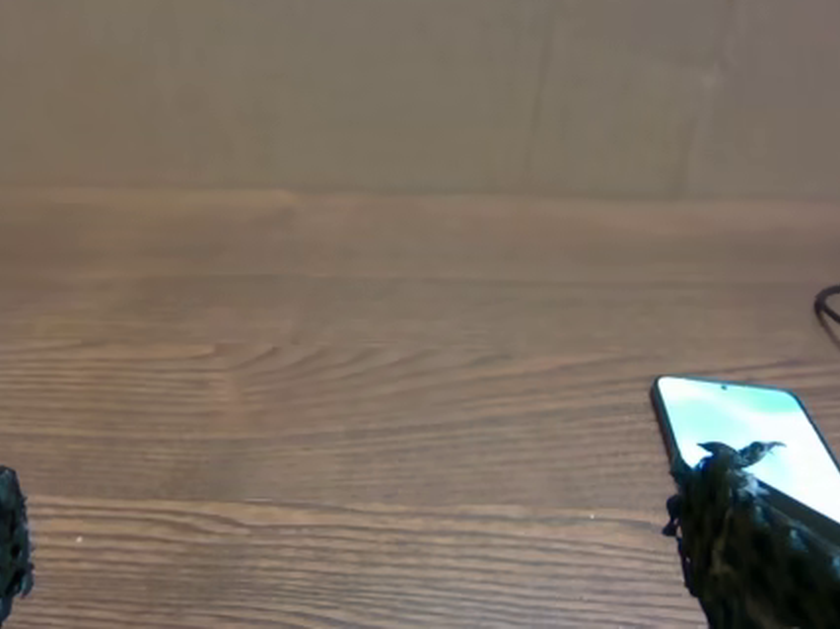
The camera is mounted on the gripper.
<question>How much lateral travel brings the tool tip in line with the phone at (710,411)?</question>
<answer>Right by 0.202 metres</answer>
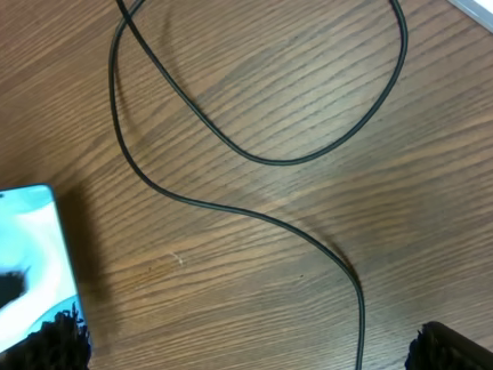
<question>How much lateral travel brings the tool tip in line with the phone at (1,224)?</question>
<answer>Left by 0.208 metres</answer>
